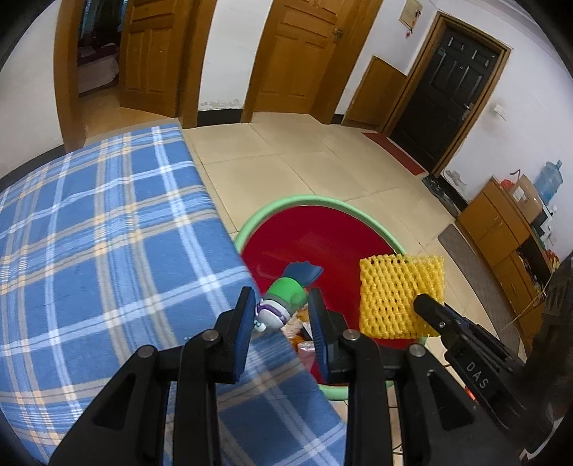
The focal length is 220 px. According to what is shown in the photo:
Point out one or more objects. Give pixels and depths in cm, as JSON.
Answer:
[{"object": "small toy", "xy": [283, 299], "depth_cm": 11.0}, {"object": "tabletop", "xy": [107, 251], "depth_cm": 14.6}]

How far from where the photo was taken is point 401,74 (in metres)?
1.724

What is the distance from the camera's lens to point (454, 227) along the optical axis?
1.509 meters

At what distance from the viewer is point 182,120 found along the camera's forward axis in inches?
50.65

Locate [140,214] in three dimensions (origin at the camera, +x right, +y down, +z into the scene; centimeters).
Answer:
(-13.6, -2.2, 17.6)

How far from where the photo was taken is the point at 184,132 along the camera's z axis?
4.161 ft

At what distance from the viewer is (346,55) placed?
1.427m

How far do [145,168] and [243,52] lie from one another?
1395 millimetres

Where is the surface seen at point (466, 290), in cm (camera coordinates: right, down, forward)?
(123.5, 35.9, 107.4)

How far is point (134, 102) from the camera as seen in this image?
1.327 metres

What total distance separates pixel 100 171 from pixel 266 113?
1864 mm

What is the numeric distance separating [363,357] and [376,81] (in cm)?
253.3

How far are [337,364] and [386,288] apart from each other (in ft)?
0.442

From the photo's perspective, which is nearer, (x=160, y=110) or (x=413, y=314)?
(x=413, y=314)

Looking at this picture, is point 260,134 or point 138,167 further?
point 260,134

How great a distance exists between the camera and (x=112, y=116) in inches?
49.61

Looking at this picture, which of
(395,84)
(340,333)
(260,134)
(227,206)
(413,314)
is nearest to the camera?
(340,333)

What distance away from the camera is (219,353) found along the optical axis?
2.76 inches
